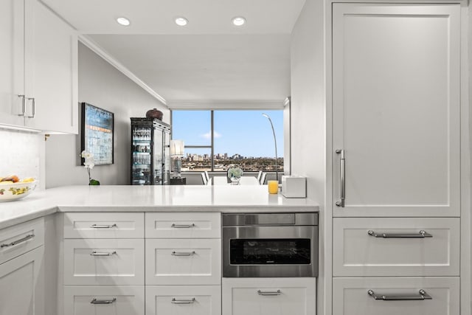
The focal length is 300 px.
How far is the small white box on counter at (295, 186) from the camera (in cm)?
201.8
